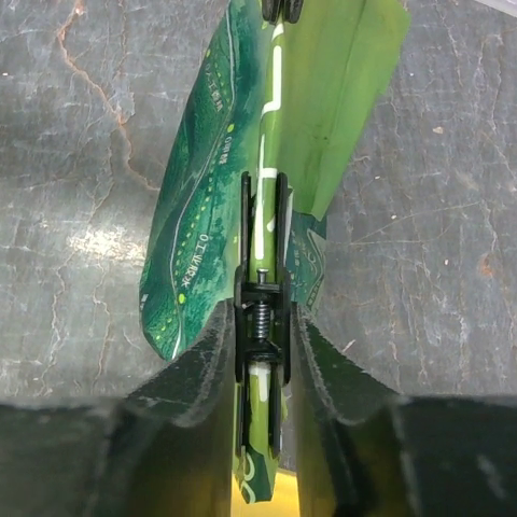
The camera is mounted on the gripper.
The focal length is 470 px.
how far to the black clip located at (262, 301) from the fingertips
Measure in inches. I'd put it at 0.4 inches.
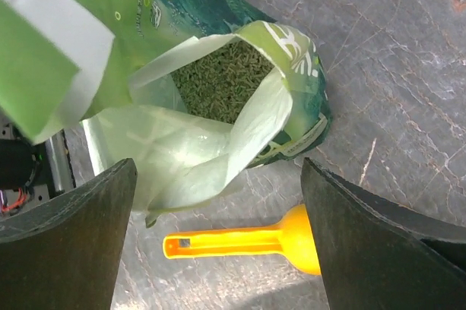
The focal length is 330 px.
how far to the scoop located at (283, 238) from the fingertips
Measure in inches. I'd put it at 6.5 inches.
